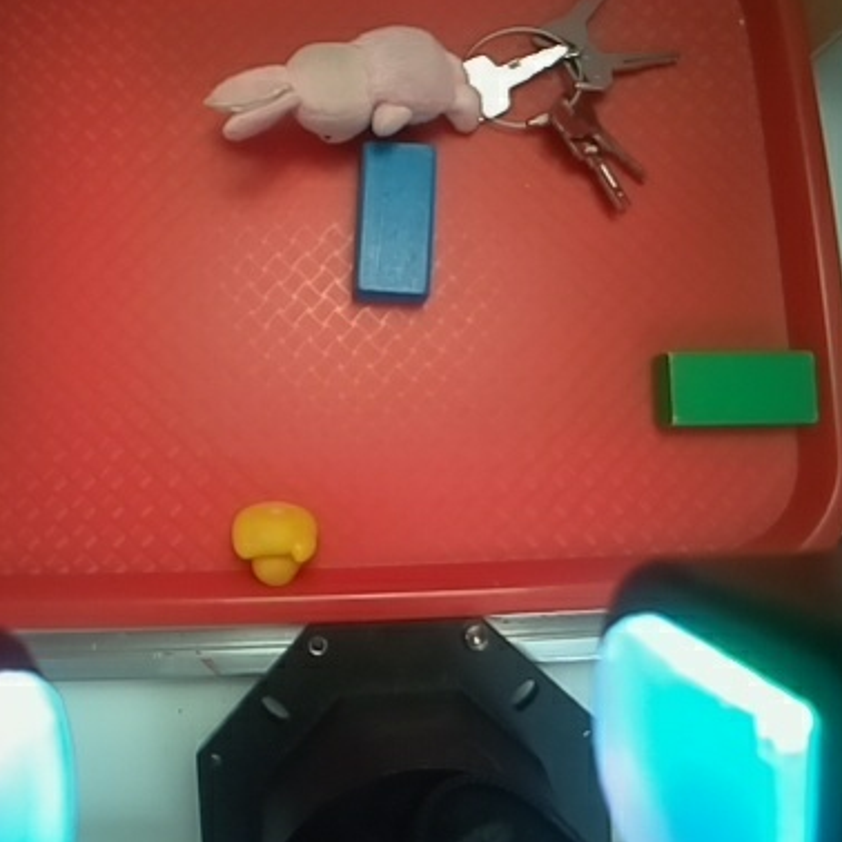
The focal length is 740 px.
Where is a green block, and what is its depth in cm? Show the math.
Position in the image: (736, 386)
Edge pixels: (737, 350), (737, 428)
Size in pixels = 428 - 350 = 78 px
Real size: about 3.1 cm
Depth = focal length * real size / size in pixels = 740 * 3.1 / 78 = 29.4 cm
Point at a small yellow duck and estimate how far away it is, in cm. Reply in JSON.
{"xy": [275, 540], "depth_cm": 27.4}
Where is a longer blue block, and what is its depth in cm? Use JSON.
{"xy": [397, 217], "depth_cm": 28.8}
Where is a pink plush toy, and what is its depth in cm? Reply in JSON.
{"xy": [341, 87], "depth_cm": 26.7}
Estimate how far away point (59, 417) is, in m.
0.293
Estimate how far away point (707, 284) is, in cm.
30.1
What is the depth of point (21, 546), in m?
0.289
